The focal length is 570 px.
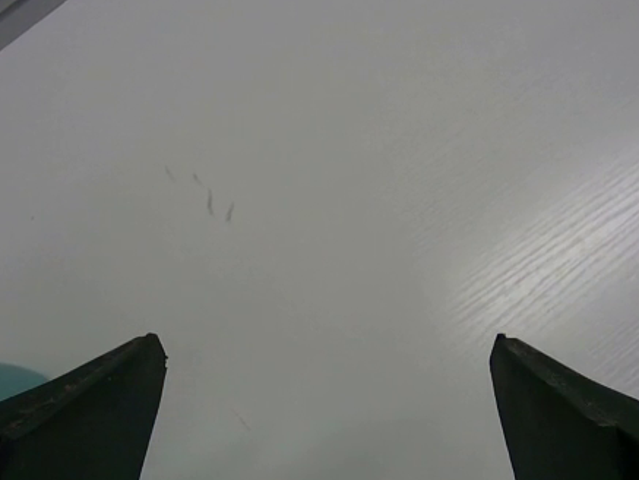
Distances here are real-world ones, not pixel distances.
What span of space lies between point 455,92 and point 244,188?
0.160 metres

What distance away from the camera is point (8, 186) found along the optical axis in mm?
449

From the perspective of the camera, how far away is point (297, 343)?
0.378 metres

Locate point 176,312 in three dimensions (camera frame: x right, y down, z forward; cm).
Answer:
(-9.9, 5.0, 40.0)

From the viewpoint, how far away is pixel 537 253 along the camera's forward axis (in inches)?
14.19

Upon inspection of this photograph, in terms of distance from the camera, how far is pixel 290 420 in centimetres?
36.7

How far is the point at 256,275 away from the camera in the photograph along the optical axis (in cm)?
39.4

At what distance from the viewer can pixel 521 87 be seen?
1.273 ft

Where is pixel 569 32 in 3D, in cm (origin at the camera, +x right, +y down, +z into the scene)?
(17.1, -14.1, 39.0)

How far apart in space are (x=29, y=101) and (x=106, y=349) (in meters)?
0.206

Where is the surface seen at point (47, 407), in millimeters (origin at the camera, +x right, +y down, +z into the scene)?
(-46, 28, 96)

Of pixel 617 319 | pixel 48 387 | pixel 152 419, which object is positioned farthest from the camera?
pixel 617 319

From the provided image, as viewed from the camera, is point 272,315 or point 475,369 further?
point 272,315

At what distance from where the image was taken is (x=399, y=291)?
14.66 inches

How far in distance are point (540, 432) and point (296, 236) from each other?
295mm

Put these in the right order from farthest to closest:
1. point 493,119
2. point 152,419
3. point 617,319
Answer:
point 493,119 → point 617,319 → point 152,419

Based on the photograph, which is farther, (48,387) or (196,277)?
(196,277)

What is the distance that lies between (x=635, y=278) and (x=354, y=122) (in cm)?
21.1

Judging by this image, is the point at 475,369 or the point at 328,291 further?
the point at 328,291

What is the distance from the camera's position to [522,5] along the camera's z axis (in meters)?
0.401

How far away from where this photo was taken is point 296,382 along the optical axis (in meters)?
0.372

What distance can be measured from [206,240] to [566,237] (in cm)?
24.2

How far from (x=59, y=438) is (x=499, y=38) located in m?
0.387
